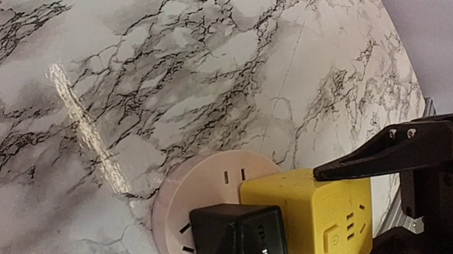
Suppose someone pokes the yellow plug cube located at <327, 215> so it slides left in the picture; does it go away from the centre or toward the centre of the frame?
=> toward the centre
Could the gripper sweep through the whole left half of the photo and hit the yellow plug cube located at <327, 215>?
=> no
